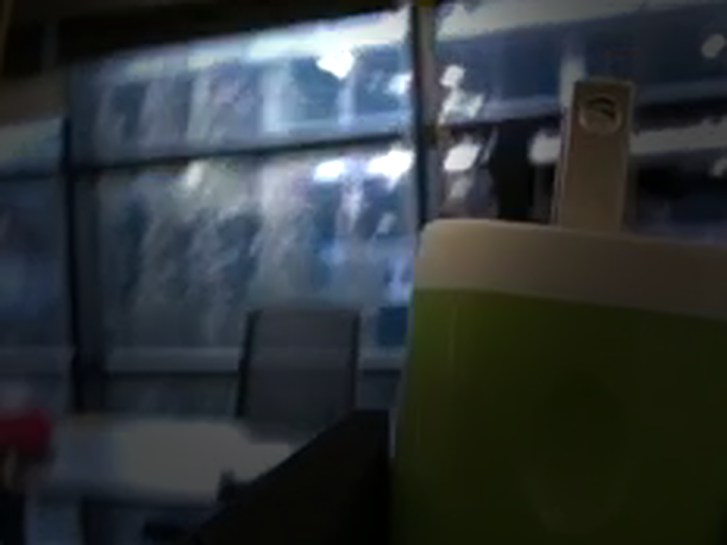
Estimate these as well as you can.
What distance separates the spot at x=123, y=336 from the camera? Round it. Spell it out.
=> Thirteen feet.
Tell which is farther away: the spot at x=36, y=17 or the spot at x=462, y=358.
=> The spot at x=36, y=17.
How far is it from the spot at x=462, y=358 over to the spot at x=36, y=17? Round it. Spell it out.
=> Fourteen feet.
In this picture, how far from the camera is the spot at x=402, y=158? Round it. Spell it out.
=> Twelve feet.
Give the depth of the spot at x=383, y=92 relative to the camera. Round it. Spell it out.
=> Twelve feet.
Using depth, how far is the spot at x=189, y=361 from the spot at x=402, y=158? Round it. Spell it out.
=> Four feet.
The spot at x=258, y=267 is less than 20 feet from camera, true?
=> Yes.
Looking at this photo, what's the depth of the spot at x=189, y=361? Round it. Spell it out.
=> Thirteen feet.
